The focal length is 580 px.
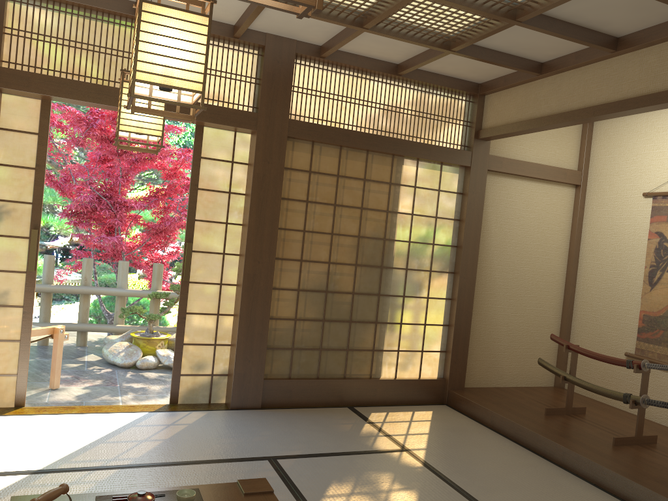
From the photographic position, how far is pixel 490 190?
5.55 metres

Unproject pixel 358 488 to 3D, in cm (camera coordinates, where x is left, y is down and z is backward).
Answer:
(-14, 139, -337)

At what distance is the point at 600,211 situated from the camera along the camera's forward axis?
5.73 meters

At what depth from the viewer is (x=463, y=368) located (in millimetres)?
5461

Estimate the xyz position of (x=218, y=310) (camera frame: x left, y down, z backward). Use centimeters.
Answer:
(94, 49, -473)

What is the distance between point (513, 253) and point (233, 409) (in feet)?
10.00

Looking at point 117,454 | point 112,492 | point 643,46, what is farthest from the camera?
point 643,46

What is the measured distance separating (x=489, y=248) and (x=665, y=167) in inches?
65.5

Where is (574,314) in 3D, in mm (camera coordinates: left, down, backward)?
(-2462, 651, -5925)

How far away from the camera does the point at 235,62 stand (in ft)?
15.0

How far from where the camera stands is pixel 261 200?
4.61m

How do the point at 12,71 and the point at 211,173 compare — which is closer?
the point at 12,71

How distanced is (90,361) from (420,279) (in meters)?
3.55

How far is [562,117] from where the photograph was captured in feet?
14.4

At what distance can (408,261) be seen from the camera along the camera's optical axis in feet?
17.3

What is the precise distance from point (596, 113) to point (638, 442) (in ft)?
8.03

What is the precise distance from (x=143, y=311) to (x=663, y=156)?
5440 millimetres

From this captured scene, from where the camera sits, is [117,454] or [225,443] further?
[225,443]

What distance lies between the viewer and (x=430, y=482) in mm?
3569

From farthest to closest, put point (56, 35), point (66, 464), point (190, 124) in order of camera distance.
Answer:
point (190, 124), point (56, 35), point (66, 464)

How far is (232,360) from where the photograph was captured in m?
4.67

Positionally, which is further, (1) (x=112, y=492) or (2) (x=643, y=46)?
(2) (x=643, y=46)

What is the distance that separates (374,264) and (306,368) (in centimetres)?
108
